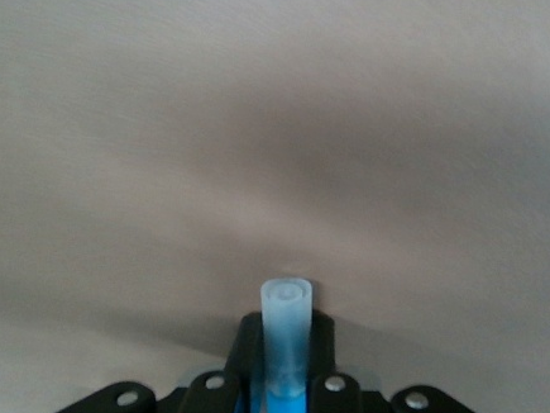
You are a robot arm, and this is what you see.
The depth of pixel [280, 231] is 144 mm.
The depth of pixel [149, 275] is 155 mm.
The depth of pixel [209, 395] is 118 mm.
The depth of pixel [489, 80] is 122 mm.
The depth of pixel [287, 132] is 133 mm.
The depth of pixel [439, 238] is 140 mm.
